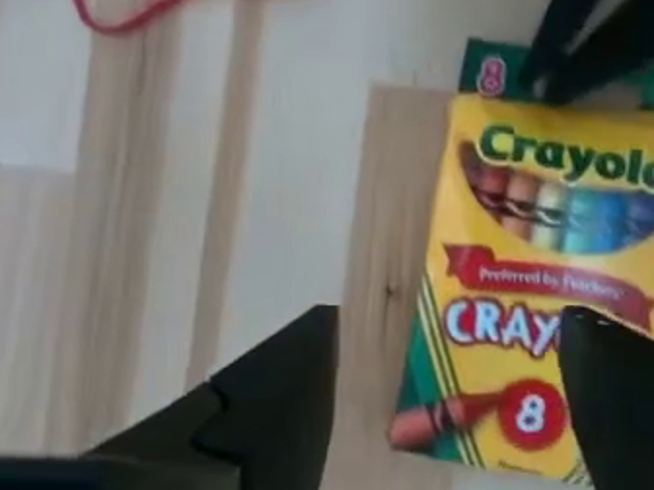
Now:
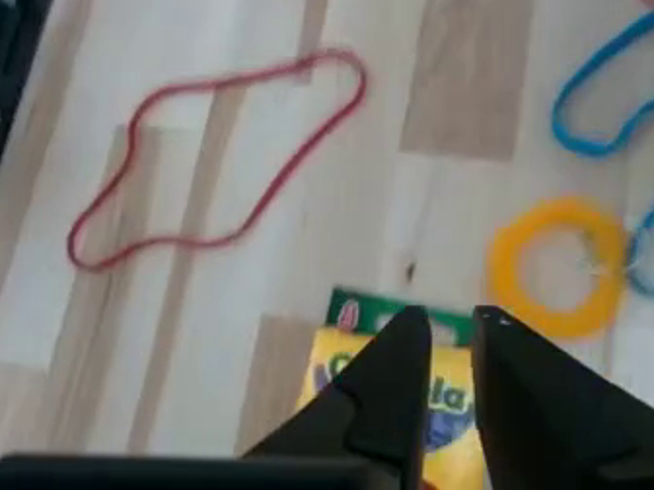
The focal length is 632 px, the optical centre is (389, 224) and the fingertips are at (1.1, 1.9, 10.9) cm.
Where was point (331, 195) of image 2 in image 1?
out of view
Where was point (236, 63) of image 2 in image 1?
out of view
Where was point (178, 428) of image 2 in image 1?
[269, 240]
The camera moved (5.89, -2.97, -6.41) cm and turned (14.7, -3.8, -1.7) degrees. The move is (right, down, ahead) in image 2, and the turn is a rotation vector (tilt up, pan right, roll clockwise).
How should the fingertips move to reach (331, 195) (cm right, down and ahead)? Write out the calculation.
Same point in image 1: out of view, so can't triangulate
Depth ~ 26.1 cm
Right of the camera = (x - centre x) * depth / focal length = (331 - 389) * 26.1 / 632 = -2.4 cm
Down from the camera = (y - centre y) * depth / focal length = (195 - 224) * 26.1 / 632 = -1.2 cm
Offset = (right, down, depth) - fingertips = (-2.4, -1.2, 26.1) - (1.1, 1.9, 10.9) = (-3.5, -3.1, 15.2) cm
Would closing now pinch that exact spot? no
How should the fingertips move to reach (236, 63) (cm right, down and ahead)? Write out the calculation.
Same point in image 1: out of view, so can't triangulate
Depth ~ 28.5 cm
Right of the camera = (x - centre x) * depth / focal length = (236 - 389) * 28.5 / 632 = -6.9 cm
Down from the camera = (y - centre y) * depth / focal length = (63 - 224) * 28.5 / 632 = -7.3 cm
Offset = (right, down, depth) - fingertips = (-6.9, -7.3, 28.5) - (1.1, 1.9, 10.9) = (-8.0, -9.2, 17.6) cm
Would closing now pinch that exact spot? no
